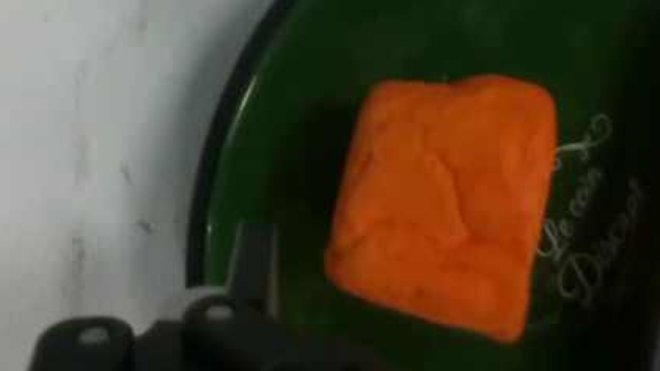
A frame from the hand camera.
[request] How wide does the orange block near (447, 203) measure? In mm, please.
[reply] About 47 mm across.
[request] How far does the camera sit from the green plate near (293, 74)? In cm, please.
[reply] 25.8 cm.
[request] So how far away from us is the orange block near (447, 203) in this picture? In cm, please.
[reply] Around 21.8 cm.
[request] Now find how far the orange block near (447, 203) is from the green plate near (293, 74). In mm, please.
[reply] The distance is about 61 mm.
